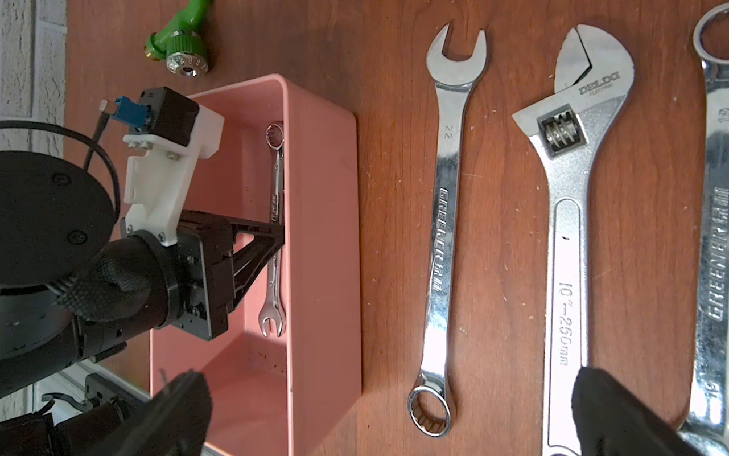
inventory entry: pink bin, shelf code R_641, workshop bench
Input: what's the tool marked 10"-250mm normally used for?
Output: turning nuts and bolts
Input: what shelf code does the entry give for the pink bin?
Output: the shelf code is R_641.
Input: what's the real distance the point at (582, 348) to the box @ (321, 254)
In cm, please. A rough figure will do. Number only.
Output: 16
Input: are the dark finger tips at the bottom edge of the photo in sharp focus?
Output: no, they look blurry while the tools on the table are fairly sharp.
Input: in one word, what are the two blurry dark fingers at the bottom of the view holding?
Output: nothing
